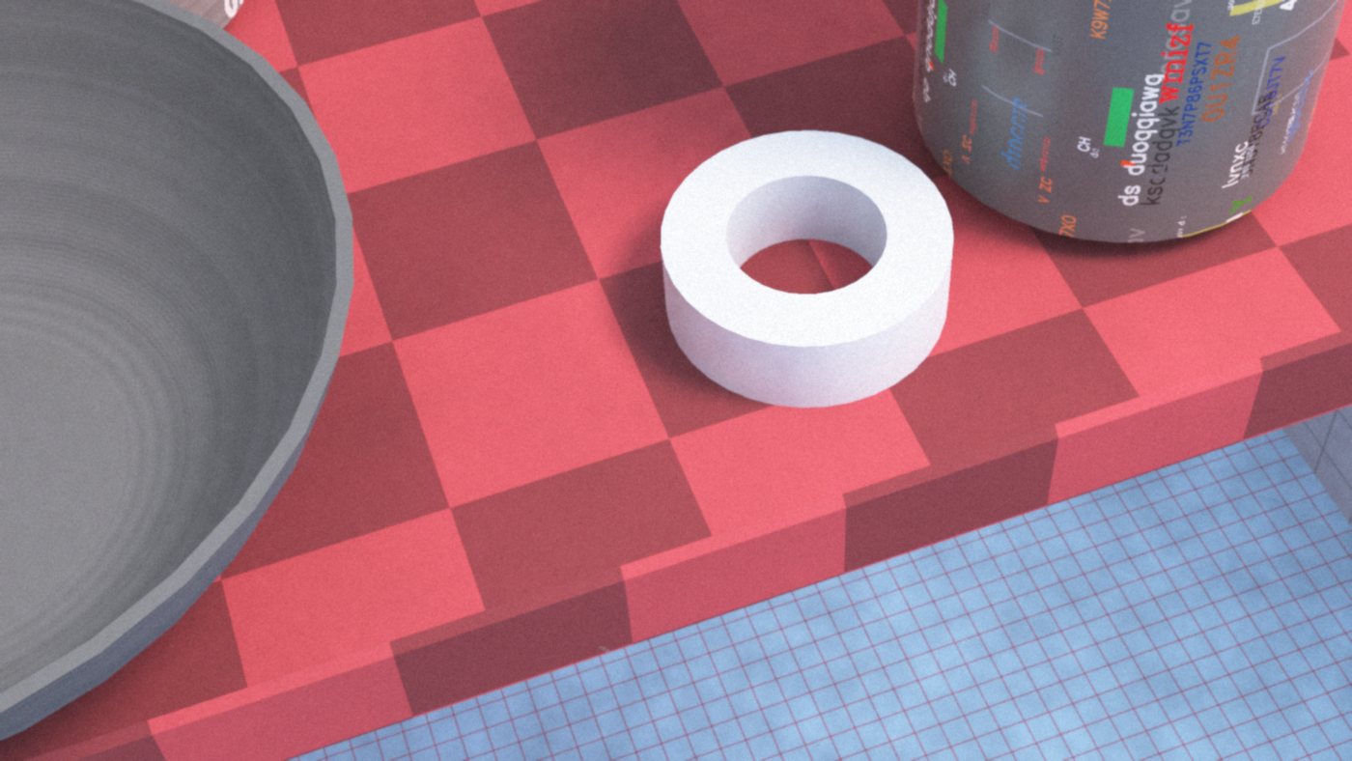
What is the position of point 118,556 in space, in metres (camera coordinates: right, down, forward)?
(-0.104, 0.033, 0.361)

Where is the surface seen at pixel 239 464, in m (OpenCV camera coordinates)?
(-0.080, 0.015, 0.357)

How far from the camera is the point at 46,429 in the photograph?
0.38 metres

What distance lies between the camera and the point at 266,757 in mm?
364

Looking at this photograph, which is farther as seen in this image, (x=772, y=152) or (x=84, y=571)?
(x=772, y=152)

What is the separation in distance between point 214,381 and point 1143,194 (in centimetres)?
18.6

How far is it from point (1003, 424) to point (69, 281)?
0.632 feet

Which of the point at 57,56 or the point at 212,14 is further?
the point at 212,14

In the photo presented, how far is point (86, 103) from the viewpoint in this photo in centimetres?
39.7

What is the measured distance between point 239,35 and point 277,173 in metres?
0.10

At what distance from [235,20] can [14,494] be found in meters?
0.14

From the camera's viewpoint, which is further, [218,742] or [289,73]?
[289,73]

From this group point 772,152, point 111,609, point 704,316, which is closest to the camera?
point 111,609

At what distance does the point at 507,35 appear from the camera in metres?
0.45

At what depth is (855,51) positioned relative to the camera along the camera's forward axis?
444 millimetres

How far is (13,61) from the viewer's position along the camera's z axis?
39.7cm

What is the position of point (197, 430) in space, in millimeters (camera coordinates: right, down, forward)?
(-92, 10, 375)

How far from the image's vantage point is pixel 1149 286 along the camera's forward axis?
1.299ft

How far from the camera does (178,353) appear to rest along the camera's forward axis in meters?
0.39

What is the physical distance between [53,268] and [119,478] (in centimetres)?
5.5

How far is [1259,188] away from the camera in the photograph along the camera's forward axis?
395 mm

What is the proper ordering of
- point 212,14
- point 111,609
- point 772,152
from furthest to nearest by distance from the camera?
point 212,14, point 772,152, point 111,609

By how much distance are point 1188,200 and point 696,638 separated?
1.08 meters
